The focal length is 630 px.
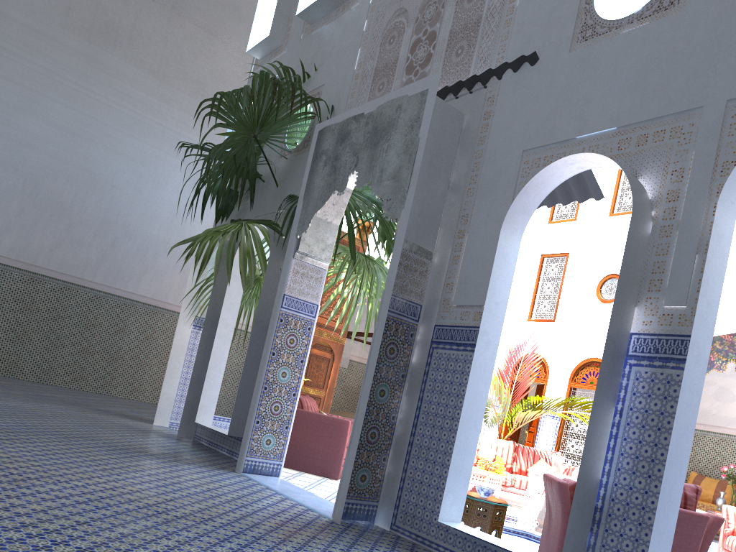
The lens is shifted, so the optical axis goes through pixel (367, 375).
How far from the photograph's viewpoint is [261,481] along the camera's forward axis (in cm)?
392

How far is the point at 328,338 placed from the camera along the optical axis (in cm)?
699

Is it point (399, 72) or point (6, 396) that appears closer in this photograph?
point (399, 72)

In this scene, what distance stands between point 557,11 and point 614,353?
185 cm

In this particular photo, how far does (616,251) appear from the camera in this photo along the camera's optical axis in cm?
793

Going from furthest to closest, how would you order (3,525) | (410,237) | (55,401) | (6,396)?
(55,401) > (6,396) > (410,237) > (3,525)

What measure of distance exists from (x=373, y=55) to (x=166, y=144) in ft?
16.6

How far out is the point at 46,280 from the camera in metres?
7.84

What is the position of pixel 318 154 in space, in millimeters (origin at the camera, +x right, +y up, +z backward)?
(-322, 1448, -4120)

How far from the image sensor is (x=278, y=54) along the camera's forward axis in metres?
5.79

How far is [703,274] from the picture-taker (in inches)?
82.9

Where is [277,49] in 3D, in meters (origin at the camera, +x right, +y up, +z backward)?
(-0.84, 3.02, -5.84)

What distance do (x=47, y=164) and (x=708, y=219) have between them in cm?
778

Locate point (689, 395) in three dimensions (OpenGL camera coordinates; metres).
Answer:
(1.09, -0.07, -2.12)

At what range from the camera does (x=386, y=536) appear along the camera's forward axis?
311cm

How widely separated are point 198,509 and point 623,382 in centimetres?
186

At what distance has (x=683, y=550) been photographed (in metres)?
3.02

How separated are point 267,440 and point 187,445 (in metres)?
1.10

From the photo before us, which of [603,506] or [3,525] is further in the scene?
[603,506]

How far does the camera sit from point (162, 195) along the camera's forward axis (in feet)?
28.1

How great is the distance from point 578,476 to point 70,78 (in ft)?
26.7

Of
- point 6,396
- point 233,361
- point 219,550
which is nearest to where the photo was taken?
point 219,550

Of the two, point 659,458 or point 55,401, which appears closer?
point 659,458
